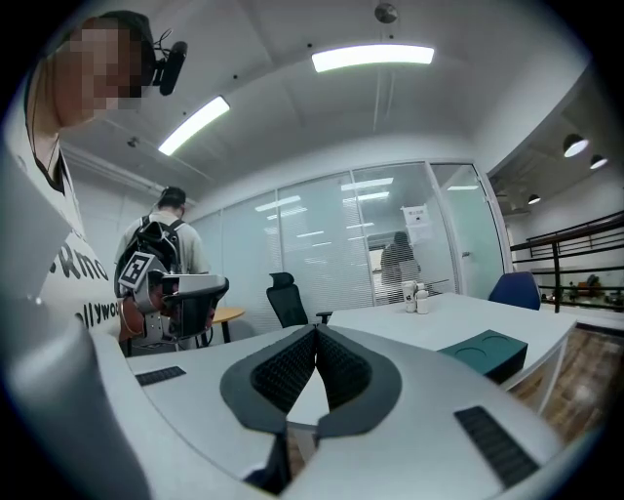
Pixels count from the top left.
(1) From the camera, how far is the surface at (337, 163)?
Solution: 73.4 in
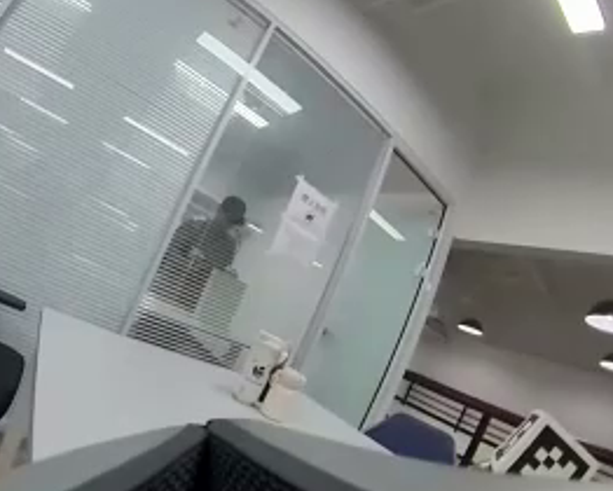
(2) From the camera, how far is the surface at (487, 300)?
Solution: 205.3 in
